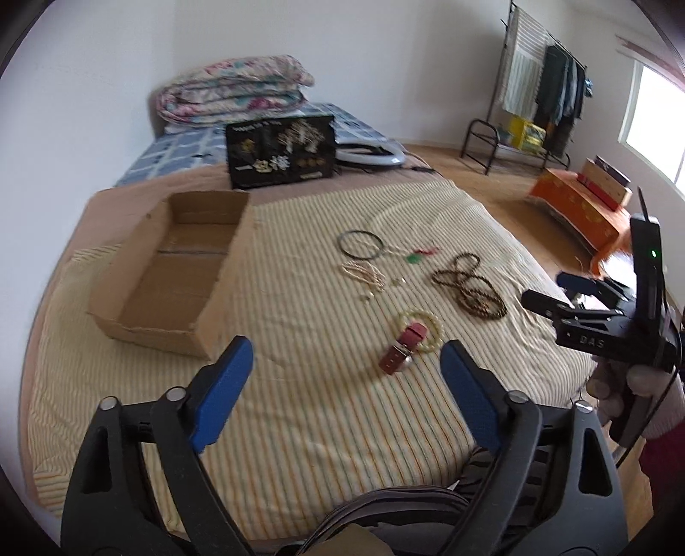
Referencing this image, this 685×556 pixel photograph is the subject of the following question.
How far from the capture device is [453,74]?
155.6 cm

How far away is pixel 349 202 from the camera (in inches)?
19.68

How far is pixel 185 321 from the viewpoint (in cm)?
27.2

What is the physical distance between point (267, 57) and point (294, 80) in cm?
19.0

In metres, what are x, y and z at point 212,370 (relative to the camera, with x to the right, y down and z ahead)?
(-0.047, 0.036, 0.081)

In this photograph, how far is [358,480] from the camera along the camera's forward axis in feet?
0.59

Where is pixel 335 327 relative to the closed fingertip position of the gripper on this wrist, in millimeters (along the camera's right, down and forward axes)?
(-10, 33, 171)

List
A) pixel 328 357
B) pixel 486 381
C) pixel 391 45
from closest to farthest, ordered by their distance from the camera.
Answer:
pixel 486 381
pixel 328 357
pixel 391 45

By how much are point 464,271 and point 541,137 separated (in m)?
2.34

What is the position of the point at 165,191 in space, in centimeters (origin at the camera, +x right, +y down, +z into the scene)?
(-42.0, -18.4, 49.9)

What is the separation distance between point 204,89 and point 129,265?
103.4 cm

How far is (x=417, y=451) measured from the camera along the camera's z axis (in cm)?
20.2

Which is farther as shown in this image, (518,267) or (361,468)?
(518,267)

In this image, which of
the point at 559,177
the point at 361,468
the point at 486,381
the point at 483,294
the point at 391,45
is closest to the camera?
the point at 486,381

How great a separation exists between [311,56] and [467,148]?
156.3 centimetres

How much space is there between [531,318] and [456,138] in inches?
88.08

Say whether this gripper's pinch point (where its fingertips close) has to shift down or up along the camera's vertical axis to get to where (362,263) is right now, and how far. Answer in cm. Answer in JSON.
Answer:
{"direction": "up", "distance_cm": 4.4}

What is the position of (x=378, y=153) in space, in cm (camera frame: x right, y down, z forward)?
(9.7, -32.3, 68.4)

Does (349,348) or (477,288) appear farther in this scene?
(477,288)

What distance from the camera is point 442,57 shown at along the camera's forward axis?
1.44 meters

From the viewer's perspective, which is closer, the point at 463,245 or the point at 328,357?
the point at 328,357

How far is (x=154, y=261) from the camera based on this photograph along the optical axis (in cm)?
33.4

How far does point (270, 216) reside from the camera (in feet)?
1.47

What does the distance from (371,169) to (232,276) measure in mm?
451

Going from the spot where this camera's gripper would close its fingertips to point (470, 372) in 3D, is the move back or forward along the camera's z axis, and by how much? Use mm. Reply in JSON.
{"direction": "back", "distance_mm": 49}

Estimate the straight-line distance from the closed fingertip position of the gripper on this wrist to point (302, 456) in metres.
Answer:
0.15

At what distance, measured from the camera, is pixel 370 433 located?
21.7 cm
